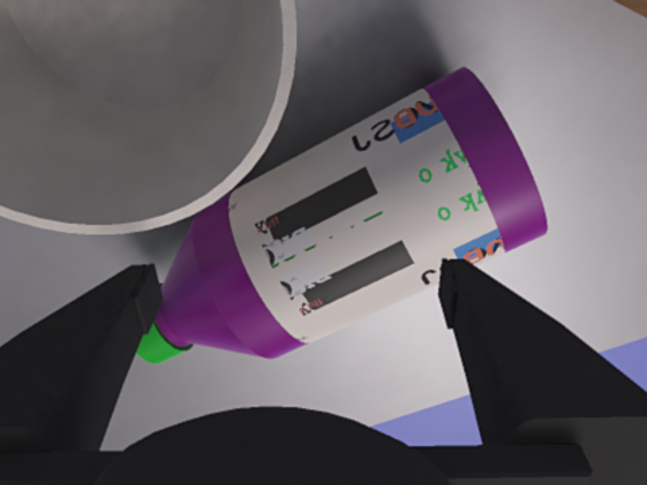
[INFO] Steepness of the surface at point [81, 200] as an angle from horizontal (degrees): 85°
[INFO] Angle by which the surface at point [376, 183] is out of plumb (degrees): 43°
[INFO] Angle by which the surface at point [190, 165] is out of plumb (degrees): 9°
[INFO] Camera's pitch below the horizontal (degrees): 57°
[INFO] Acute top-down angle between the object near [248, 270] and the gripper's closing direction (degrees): 27°
